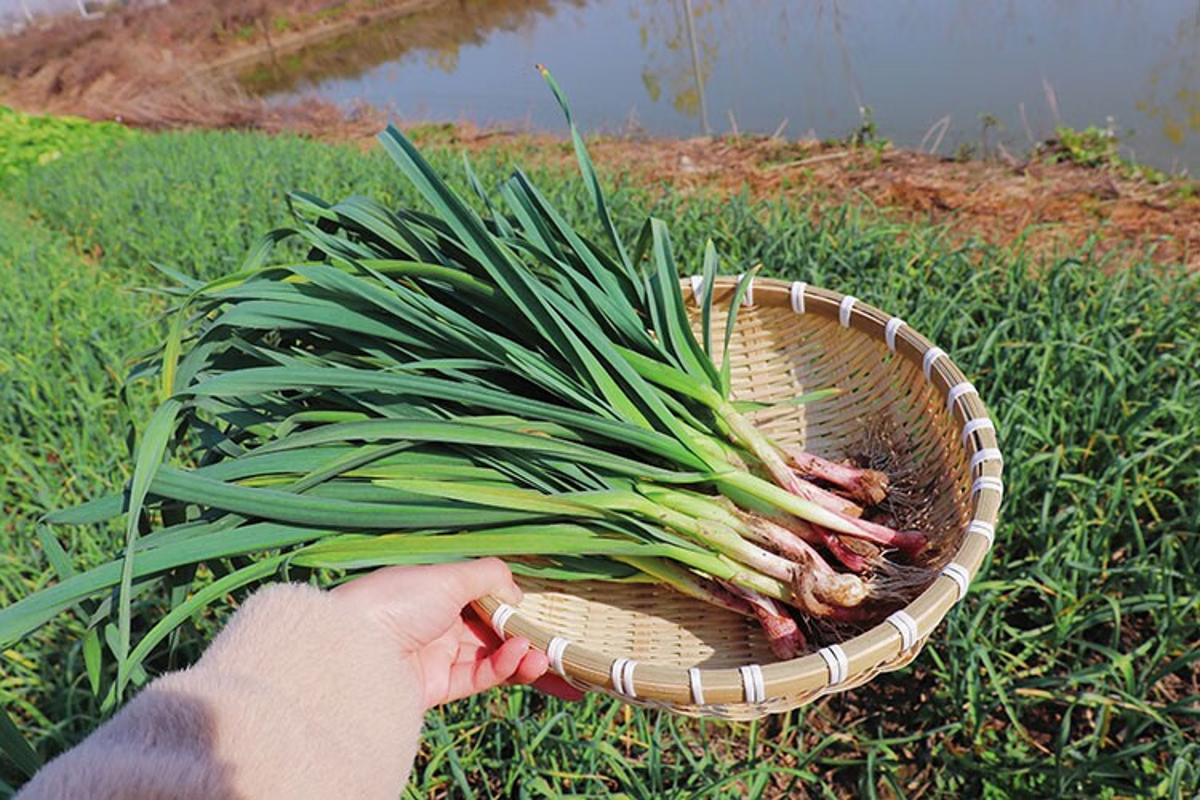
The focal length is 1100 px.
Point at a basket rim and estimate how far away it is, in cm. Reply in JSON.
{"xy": [840, 655], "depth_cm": 53.1}
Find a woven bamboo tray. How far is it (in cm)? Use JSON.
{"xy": [728, 644], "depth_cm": 65.6}
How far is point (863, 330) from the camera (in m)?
0.73
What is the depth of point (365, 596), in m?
0.55
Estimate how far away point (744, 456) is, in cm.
67.8
